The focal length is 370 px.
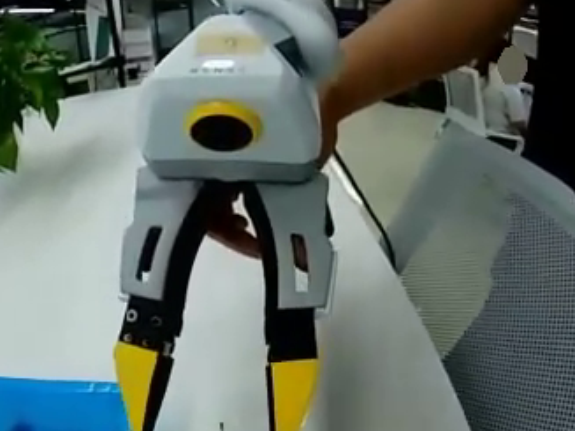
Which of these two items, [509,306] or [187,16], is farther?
[187,16]

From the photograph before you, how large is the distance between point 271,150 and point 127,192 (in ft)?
1.484

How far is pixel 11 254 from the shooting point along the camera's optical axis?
379 mm

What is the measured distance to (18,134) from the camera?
48.0 centimetres

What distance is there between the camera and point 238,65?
0.119 meters

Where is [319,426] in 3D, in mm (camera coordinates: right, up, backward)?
(26, -139, -221)

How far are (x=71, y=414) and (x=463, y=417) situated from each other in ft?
0.916

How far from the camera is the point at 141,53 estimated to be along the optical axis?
5.421 m

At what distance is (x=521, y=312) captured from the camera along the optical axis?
0.262 metres

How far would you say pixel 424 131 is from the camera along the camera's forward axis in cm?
400.1

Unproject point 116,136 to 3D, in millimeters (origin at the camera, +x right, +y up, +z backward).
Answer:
(-401, 204, -821)

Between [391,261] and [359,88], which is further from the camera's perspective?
[391,261]

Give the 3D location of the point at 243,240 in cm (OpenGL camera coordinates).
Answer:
(-2.5, -1.4, -21.3)

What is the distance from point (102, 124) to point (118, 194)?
56.3 centimetres

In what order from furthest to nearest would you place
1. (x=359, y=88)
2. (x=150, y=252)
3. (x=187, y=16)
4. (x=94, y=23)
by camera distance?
(x=187, y=16) → (x=94, y=23) → (x=359, y=88) → (x=150, y=252)

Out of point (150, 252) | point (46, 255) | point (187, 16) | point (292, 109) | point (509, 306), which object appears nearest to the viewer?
point (292, 109)

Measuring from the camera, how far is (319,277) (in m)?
0.164

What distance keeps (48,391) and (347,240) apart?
345 millimetres

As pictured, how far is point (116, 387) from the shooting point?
0.178 m

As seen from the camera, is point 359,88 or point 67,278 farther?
point 67,278

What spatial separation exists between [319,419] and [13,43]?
70.8cm

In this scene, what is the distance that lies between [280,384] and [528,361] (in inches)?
8.70

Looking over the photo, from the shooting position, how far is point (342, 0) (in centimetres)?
540.1
